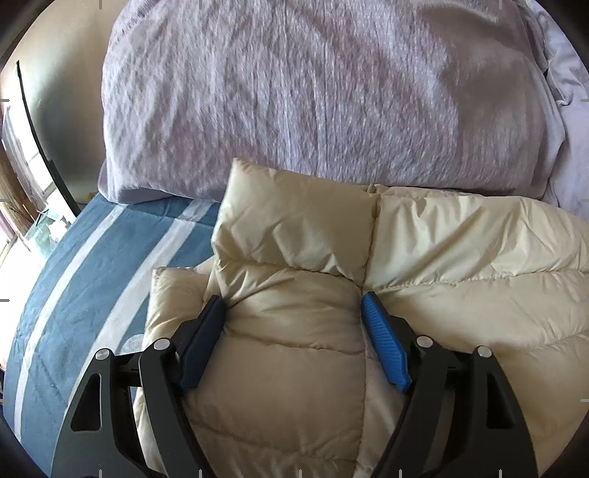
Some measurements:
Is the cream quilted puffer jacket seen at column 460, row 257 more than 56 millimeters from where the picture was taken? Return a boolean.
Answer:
true
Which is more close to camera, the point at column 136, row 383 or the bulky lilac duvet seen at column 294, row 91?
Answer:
the point at column 136, row 383
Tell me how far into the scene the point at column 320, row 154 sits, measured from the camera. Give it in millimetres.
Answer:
about 139 millimeters
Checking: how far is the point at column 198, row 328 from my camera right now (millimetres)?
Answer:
about 78 millimeters
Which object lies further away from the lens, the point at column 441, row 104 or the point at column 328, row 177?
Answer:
the point at column 328, row 177
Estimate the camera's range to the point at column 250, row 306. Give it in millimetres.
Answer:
about 102 millimeters
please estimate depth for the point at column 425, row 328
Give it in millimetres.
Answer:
about 91 millimeters
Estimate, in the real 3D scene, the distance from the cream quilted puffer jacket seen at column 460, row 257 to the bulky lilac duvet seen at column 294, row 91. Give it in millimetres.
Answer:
about 133 millimeters
